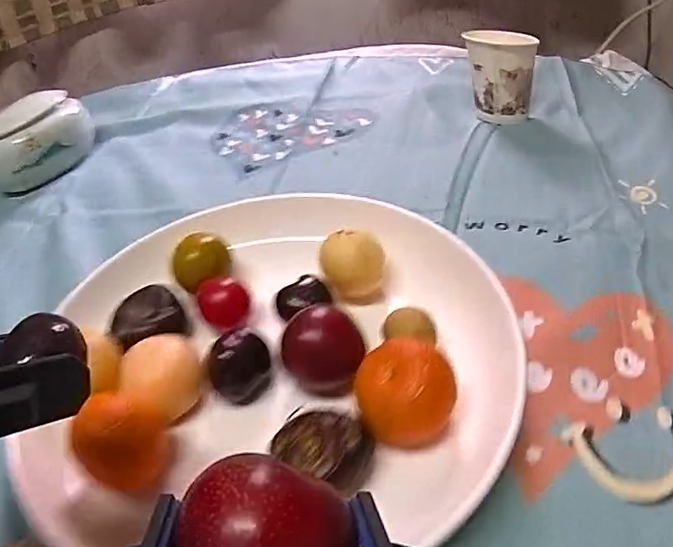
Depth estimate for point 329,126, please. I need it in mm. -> 500 mm
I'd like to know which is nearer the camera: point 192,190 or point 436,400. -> point 436,400
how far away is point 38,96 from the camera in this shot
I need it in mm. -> 517 mm
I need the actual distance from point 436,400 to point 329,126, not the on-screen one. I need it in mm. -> 357 mm
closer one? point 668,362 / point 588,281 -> point 668,362
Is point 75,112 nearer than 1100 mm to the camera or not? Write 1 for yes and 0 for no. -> 1
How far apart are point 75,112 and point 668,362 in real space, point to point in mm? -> 596 mm
